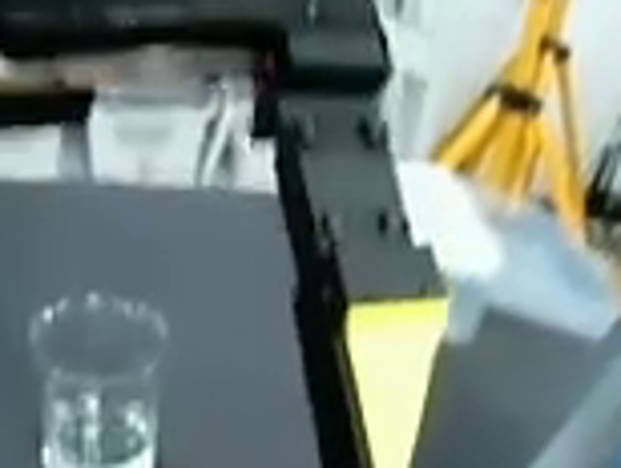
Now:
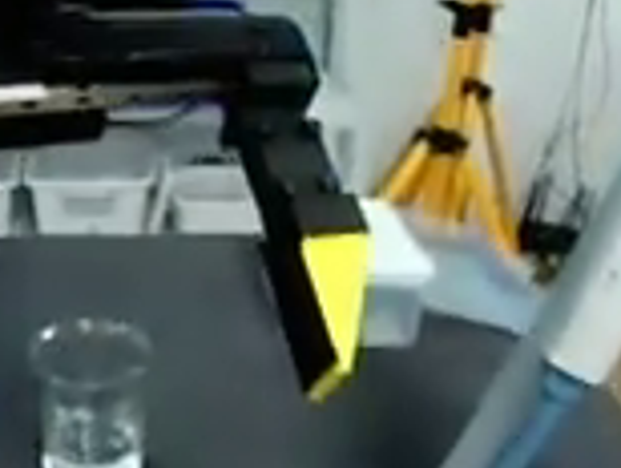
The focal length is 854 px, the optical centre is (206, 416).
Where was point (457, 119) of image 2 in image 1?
[532, 77]
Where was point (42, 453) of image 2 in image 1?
[42, 448]
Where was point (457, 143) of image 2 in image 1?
[531, 102]
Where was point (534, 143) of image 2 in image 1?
[609, 108]
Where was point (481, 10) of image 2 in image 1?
out of view
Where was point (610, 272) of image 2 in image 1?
out of view
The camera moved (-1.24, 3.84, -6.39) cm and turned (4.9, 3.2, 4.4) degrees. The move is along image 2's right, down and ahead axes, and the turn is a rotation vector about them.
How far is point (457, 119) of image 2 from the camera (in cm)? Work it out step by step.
Same point in image 1: (532, 77)
Lens distortion: too large to triangulate
Depth by eye ~ 179.3 cm
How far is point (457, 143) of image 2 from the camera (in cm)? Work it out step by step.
Same point in image 1: (531, 102)
Lens distortion: too large to triangulate
Depth by eye ~ 173.9 cm
